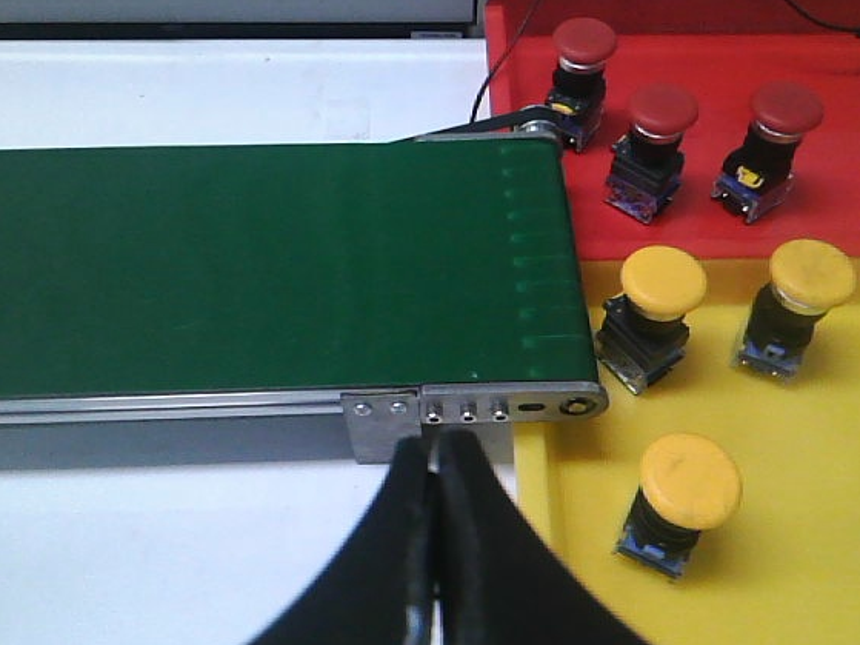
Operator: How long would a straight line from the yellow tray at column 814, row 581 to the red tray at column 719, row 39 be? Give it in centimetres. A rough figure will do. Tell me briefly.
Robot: Just about 39cm.
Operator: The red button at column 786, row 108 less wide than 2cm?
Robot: no
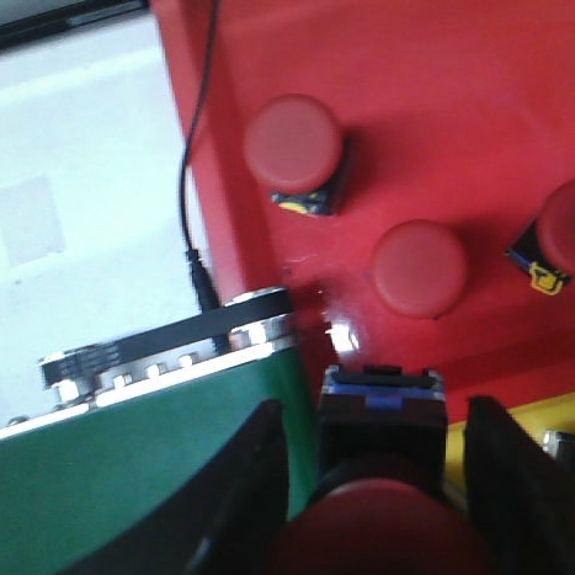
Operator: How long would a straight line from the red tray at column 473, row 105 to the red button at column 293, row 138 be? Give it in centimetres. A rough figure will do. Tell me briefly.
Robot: Just about 12cm.
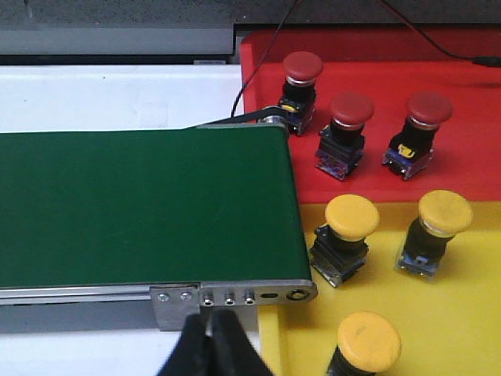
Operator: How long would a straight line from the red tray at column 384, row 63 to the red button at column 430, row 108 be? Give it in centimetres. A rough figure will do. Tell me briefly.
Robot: Just about 19cm.
